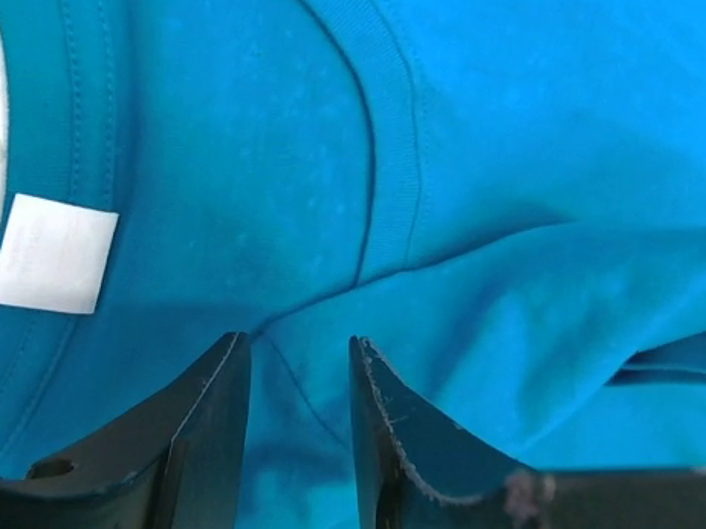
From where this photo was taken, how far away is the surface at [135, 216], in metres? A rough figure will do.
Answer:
0.14 m.
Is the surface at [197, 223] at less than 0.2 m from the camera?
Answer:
Yep.
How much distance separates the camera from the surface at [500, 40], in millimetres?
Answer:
187 mm.
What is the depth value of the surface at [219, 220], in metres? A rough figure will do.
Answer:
0.16 m.
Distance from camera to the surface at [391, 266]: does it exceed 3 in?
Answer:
Yep.
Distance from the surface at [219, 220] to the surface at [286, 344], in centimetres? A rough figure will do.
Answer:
4 cm.
